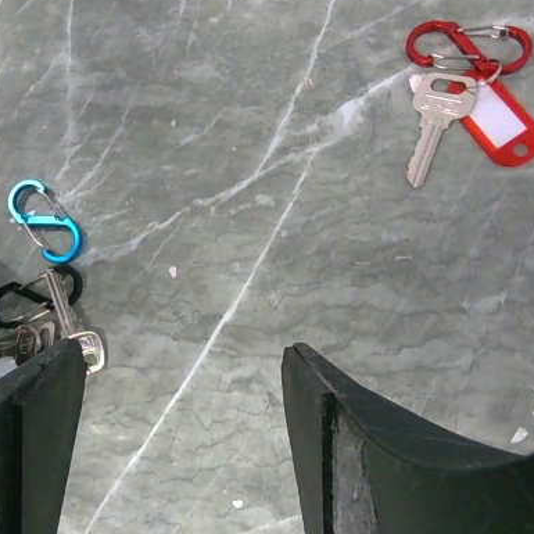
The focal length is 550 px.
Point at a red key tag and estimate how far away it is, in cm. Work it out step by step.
Pixel: (500, 122)
Edge pixels: (477, 99), (530, 159)
Size in the image = √((530 − 477)² + (159 − 99)²) = 80 px
True size ≈ 3.5 cm
Distance = focal length × true size / size in the image = 550 × 3.5 / 80 = 24.1 cm
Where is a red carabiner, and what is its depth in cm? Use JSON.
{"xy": [484, 67], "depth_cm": 23.6}
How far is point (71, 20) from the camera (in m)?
0.297
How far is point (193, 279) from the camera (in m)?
0.257
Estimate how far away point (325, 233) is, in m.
0.246
